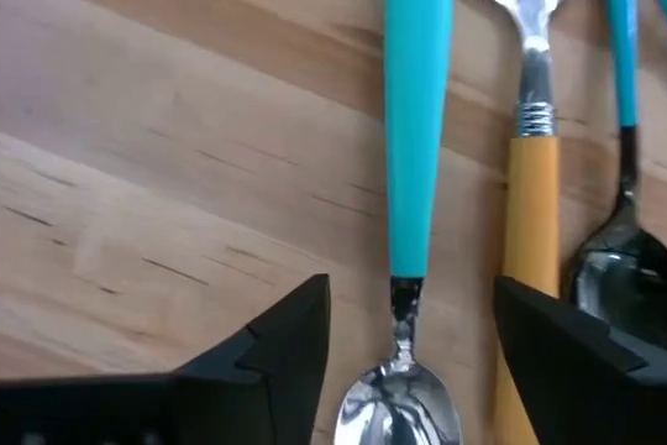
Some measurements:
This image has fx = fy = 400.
how much up/down does the arm need to go, in the gripper's frame, to face the teal-handled utensil @ (397,409) straight on
Roughly is fine. Answer: 4cm down
how much up/down does the arm need to go, in the gripper's frame, to face the teal handle @ (414,130) straight on
Roughly is fine. Answer: 4cm up
Is the pointing axis of your fingers within 3cm of the shiny spoon bowl @ (630,286)? Answer yes or no. Answer: no
